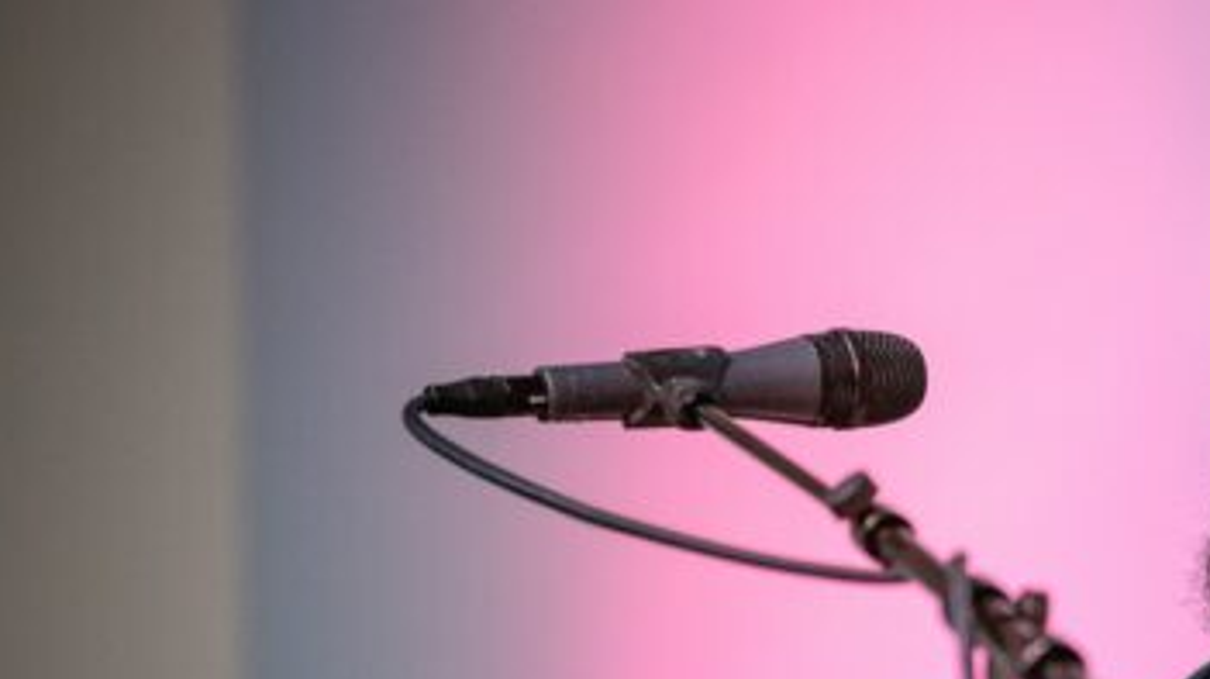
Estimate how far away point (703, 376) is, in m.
4.596
